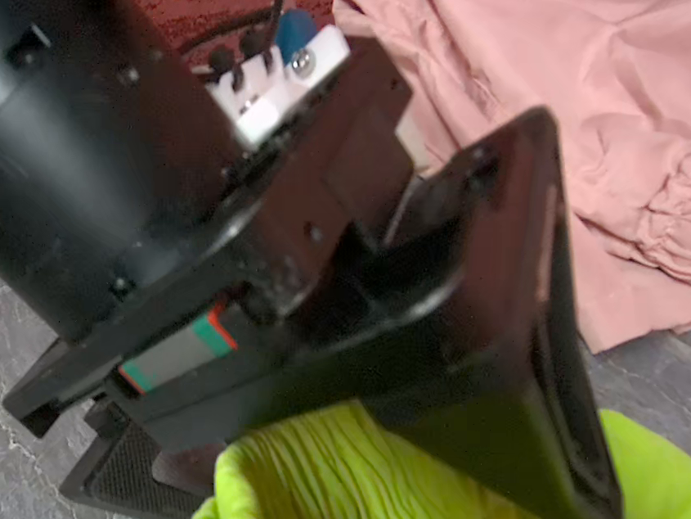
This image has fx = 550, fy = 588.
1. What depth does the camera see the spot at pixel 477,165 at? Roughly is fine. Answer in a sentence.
Its depth is about 97 millimetres.
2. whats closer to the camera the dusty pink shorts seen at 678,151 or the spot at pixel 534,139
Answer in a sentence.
The spot at pixel 534,139 sits closer.
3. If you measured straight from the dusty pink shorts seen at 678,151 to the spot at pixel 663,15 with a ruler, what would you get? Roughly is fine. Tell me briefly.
Best guess: 119 millimetres.
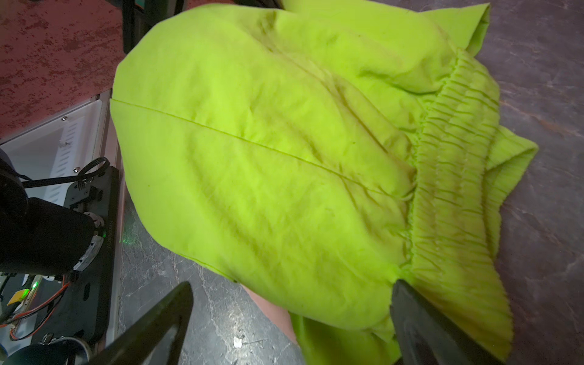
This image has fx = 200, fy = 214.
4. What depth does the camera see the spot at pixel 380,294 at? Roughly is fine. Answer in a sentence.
Its depth is about 103 millimetres.
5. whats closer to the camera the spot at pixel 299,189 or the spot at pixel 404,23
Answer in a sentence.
The spot at pixel 299,189 sits closer.
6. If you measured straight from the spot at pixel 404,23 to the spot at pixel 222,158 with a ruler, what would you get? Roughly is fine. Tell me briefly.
Best guess: 157 millimetres.
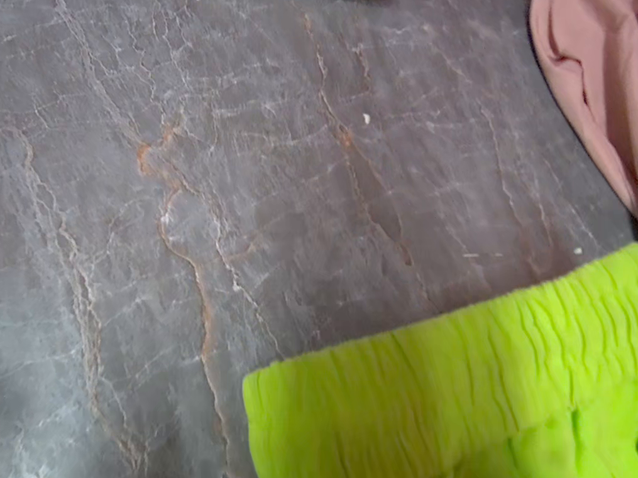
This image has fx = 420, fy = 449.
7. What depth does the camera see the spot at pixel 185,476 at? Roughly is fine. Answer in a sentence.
Its depth is about 144 millimetres.
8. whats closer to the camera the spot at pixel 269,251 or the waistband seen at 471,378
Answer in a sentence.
The waistband seen at 471,378 sits closer.
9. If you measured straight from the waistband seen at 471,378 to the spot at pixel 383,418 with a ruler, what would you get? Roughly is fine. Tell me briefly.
Best guess: 39 millimetres.
